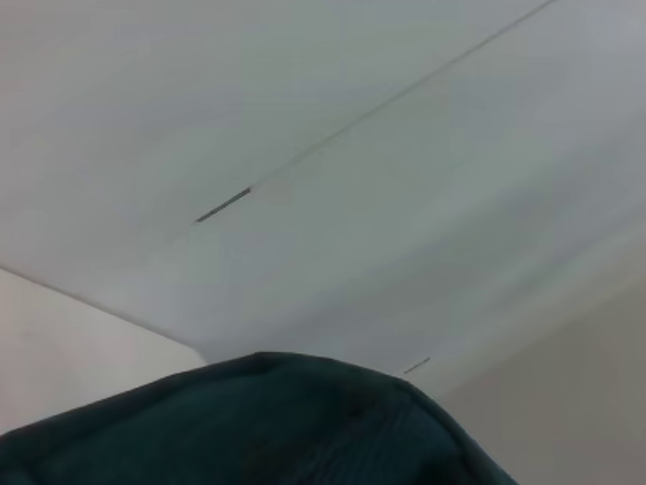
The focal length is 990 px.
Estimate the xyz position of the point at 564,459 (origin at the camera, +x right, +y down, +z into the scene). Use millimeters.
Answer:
(347, 313, 1437)

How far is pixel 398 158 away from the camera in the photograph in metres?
0.722

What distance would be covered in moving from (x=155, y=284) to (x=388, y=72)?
9.60 inches

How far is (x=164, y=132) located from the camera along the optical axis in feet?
1.820

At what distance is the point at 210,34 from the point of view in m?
0.496

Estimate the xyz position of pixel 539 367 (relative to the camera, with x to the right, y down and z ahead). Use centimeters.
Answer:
(31.9, 18.4, 146.5)

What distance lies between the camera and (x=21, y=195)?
0.547 meters

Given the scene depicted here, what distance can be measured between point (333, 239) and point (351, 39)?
272mm

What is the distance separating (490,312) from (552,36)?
60.2 cm

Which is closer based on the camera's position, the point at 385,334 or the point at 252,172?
the point at 252,172

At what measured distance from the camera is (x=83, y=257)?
2.101ft

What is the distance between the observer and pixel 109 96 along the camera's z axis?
1.653ft

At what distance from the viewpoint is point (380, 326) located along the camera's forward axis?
1066 mm

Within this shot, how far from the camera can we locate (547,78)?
2.347 feet

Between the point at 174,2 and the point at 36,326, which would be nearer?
the point at 174,2

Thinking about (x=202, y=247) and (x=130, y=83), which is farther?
(x=202, y=247)

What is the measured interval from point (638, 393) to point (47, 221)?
3.500 feet

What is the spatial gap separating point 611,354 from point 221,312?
79.7cm

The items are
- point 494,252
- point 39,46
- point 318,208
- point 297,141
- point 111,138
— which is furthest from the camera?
point 494,252

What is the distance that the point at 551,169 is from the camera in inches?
34.81

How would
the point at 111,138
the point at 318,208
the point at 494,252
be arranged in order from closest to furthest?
the point at 111,138
the point at 318,208
the point at 494,252

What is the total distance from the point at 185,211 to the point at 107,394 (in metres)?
0.131

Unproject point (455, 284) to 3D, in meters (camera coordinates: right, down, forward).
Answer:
(0.141, 0.045, 1.053)
